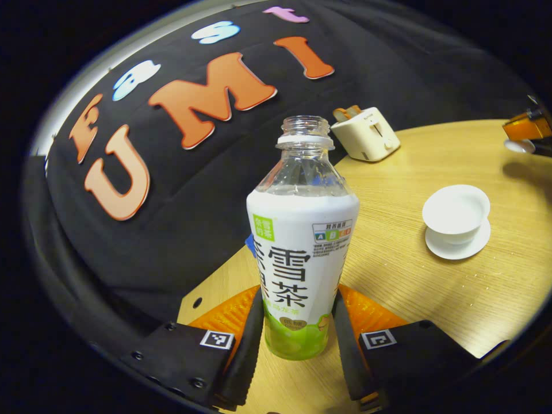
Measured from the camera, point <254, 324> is 0.089 metres away.
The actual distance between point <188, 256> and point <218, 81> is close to 0.636 metres.
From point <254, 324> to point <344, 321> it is 0.055 metres.
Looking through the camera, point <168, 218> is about 0.486 metres away.
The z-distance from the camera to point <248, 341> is 0.070 metres.
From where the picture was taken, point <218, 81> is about 0.438 metres away.
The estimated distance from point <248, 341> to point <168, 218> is 0.520 metres.
